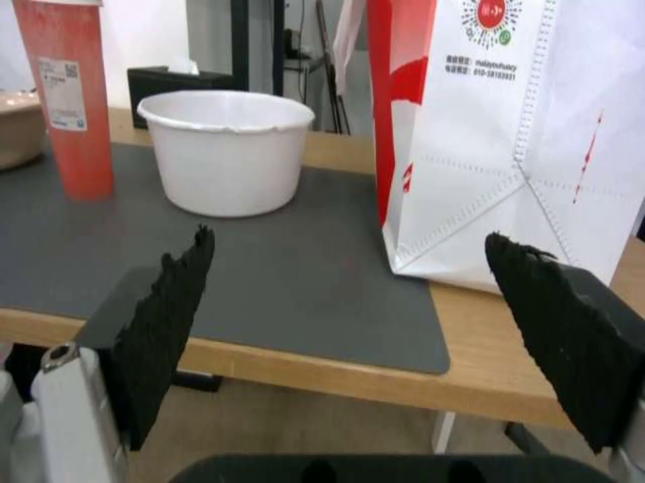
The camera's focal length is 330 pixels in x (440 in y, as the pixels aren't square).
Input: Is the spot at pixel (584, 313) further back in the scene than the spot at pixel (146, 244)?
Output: No.
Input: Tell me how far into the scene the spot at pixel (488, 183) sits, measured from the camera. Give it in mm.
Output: 295
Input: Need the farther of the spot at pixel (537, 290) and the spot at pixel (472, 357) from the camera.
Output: spot at pixel (472, 357)
